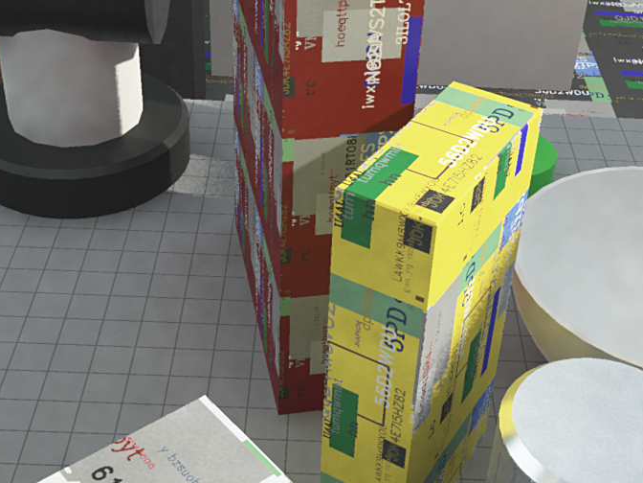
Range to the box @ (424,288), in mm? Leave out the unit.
359

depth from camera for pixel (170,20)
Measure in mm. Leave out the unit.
2108

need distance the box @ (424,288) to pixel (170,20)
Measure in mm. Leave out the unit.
1835

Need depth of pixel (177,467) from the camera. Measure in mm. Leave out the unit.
258

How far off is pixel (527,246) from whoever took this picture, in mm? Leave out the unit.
556

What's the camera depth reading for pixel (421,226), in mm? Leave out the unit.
346

